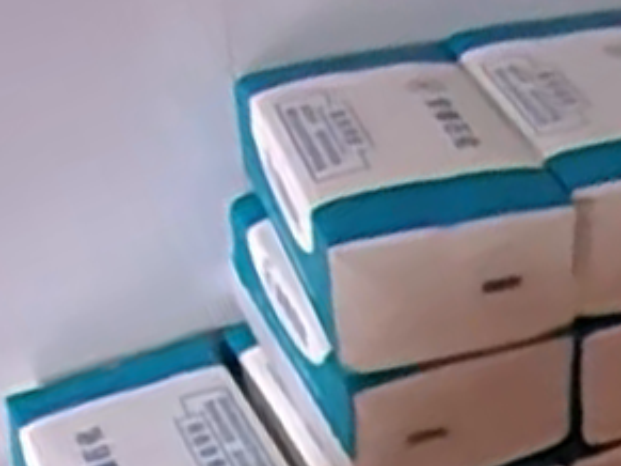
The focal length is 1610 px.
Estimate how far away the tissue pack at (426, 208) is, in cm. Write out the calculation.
Edges: (380, 49), (446, 360)
Physical span ~ 12.3 cm
Span in the image = sqrt((446 - 380)**2 + (360 - 49)**2) = 318 px
Distance from the camera = focal length * physical span / span in the image = 1610 * 12.3 / 318 = 62.3 cm
